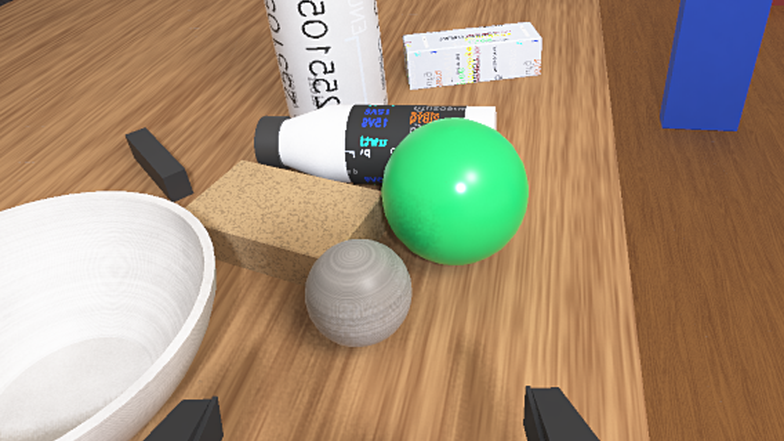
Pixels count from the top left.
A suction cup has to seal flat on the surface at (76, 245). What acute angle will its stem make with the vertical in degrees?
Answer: about 61°
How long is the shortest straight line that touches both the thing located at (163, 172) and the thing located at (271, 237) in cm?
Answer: about 3 centimeters
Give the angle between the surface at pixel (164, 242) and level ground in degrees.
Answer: about 62°
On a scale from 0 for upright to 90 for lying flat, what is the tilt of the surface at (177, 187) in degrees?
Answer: about 0°
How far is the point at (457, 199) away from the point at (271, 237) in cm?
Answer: about 9 centimeters
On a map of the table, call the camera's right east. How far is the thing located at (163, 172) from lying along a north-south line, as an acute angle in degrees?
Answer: about 33°
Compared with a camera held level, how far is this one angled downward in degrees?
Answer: about 39°
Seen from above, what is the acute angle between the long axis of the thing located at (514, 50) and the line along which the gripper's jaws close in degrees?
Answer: about 6°
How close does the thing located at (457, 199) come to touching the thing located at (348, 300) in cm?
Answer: about 1 centimeter
